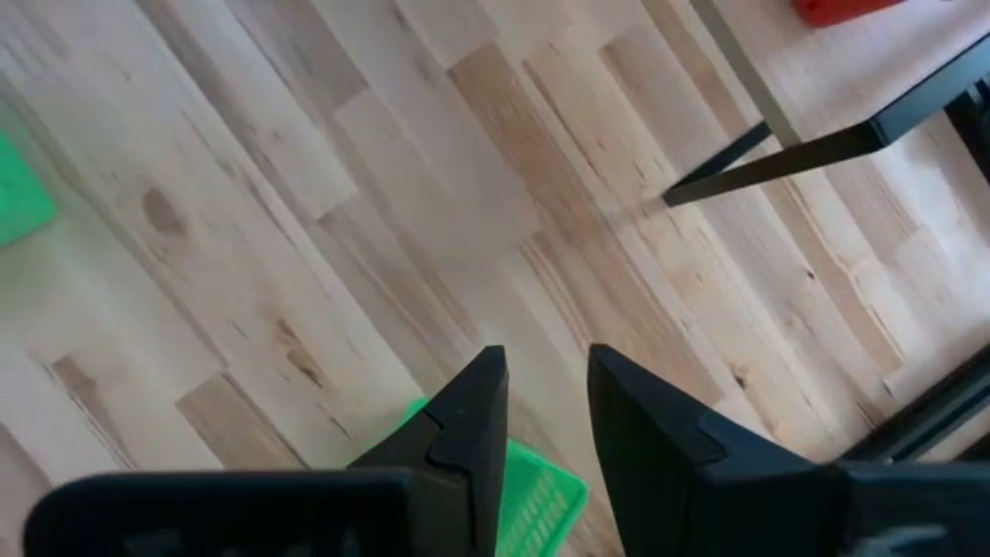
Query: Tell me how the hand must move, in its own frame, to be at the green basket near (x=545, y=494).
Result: right 1.7 cm / down 19.0 cm / forward 16.1 cm
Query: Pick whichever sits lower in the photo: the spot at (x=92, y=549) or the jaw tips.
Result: the spot at (x=92, y=549)
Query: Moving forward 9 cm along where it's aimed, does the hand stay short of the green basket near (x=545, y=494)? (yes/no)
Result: yes
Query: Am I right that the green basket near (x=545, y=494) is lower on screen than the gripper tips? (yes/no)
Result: yes
